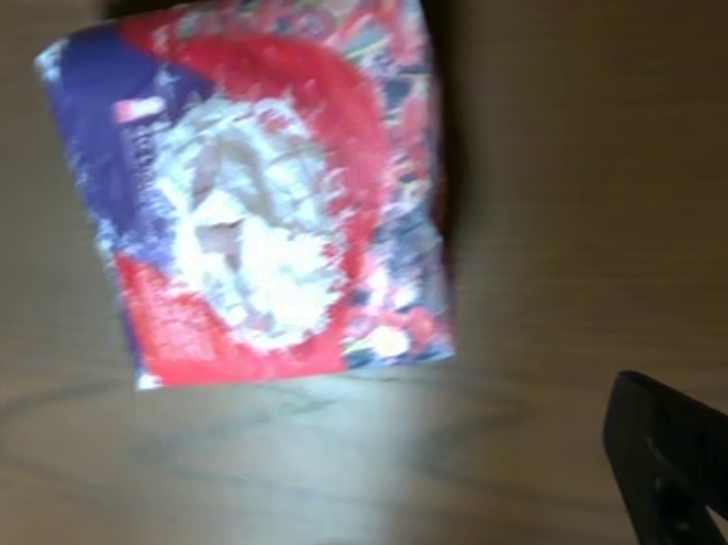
Q1. If this image were projected onto a see-through screen, is the snack bag near column 248, row 104 on the right or left for viewers behind the screen?
A1. right

Q2. If this photo were mirrored left to right, would the part of the snack bag near column 248, row 104 end up on the right half?
A2. yes

